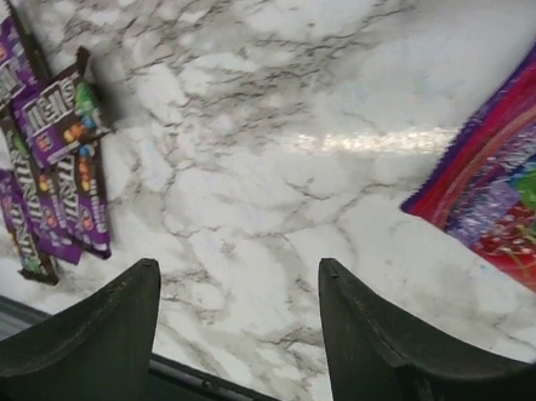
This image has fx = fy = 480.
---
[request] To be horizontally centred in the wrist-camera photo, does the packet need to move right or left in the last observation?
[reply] right
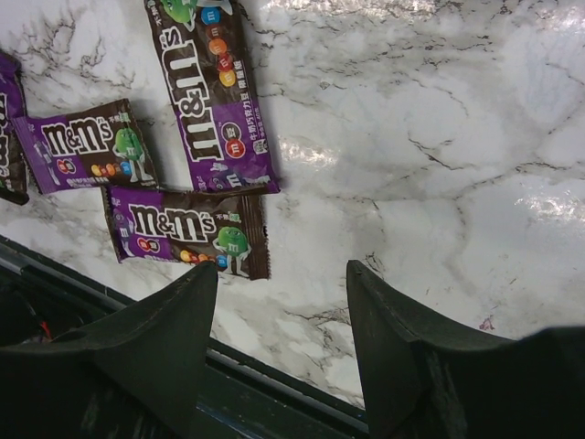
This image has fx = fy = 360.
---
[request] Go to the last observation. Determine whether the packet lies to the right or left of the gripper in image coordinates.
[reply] left
